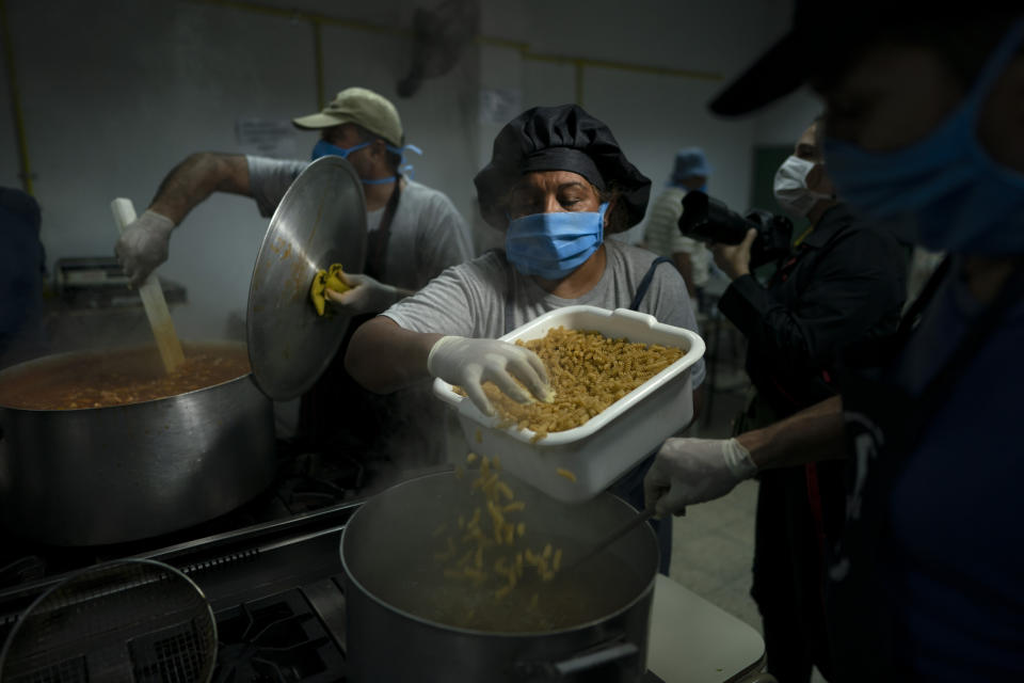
Does the metal pot lid or the point at (854, 252) sit farther from the camera? My answer is the point at (854, 252).
Of the point at (946, 157) and the white latex glove near (490, 367), which has the smaller depth? It looks like the point at (946, 157) is nearer.
In this picture, how far from the camera is the black chef hat near (558, 154)? 122 centimeters from the camera.
Who is nearer to the camera, the white plastic tub or the black camera? Looks like the white plastic tub.
How much further from the lens than the point at (392, 555) is the point at (862, 255)? Around 57 centimeters deeper.
